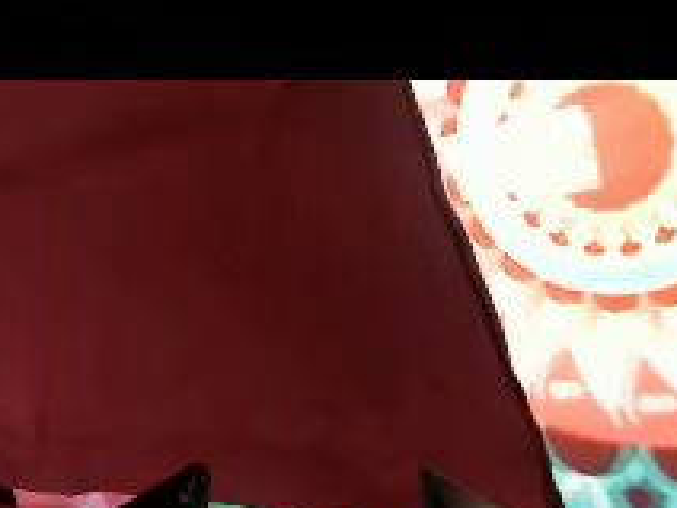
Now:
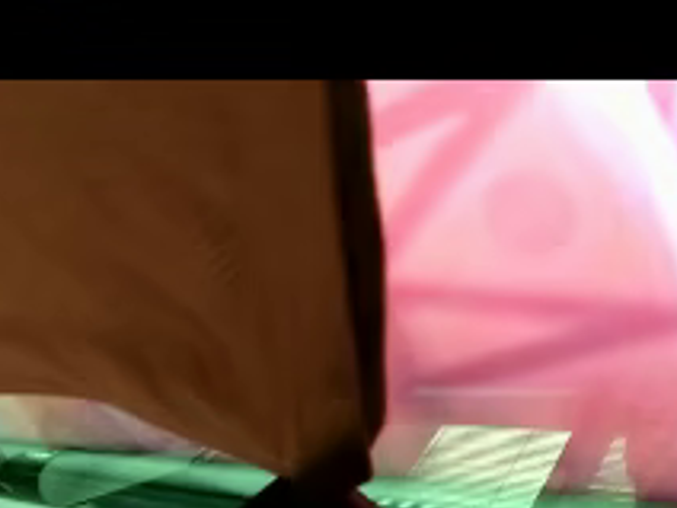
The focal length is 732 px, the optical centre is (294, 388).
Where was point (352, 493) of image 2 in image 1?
on the gripper
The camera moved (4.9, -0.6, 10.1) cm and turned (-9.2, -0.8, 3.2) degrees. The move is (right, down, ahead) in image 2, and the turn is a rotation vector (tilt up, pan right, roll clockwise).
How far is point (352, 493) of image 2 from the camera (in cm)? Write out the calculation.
Same point in image 1: it moves with the camera, so can't triangulate
Depth by eye ≈ 14.8 cm
